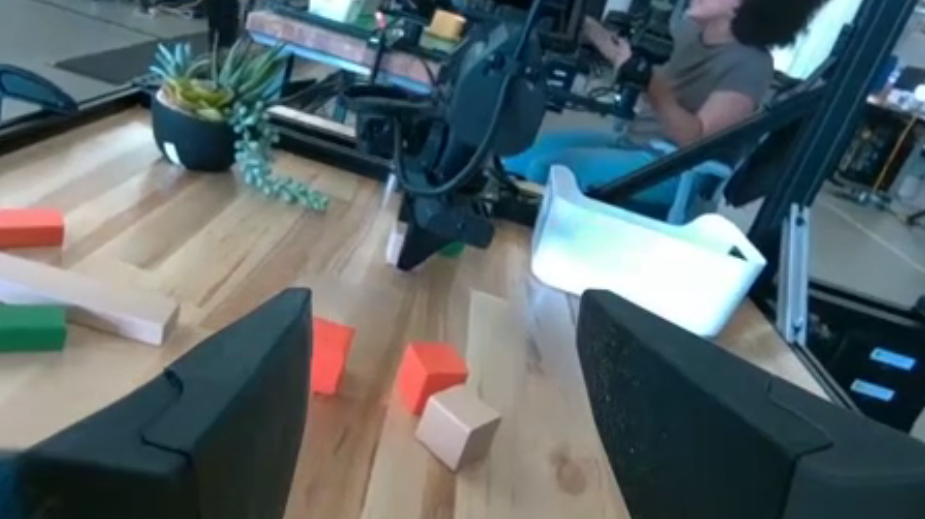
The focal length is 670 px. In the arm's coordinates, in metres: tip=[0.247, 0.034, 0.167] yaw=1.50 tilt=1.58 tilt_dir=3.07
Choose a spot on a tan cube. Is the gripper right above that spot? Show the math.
Tan cube: pixel (460, 420)
Going straight down, the gripper lands: below the image
Error right in the image ≈ 0.065 m
Error up in the image ≈ 0.199 m
Image right, in the arm's axes = (cos(yaw), sin(yaw)) = (cos(1.50), sin(1.50)) = (0.071, 0.997)
Image up, in the arm's axes = (-sin(yaw), cos(yaw)) = (-0.997, 0.071)
Move = error right × image right + error up × image up = 0.065 × (0.071, 0.997) + 0.199 × (-0.997, 0.071) = (-0.194, 0.079) m
Target = tip + move = (0.247, 0.034) + (-0.194, 0.079) = (0.053, 0.113) m
Distance to move = √((-0.194)² + 0.079²) = 0.209 m
Lined up (within 0.02 m)? 0.209 ≥ 0.02, so no
